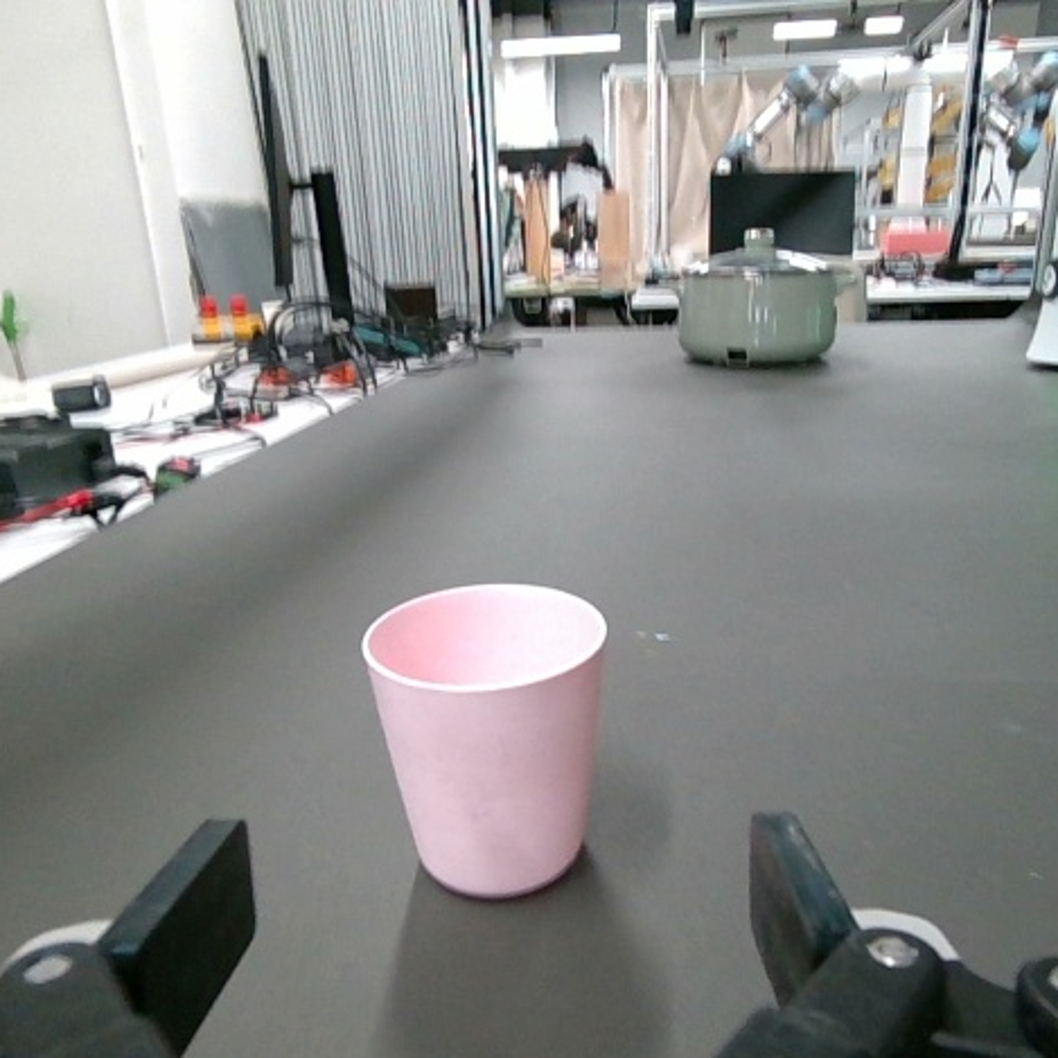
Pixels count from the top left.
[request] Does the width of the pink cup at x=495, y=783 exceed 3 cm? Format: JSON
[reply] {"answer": true}
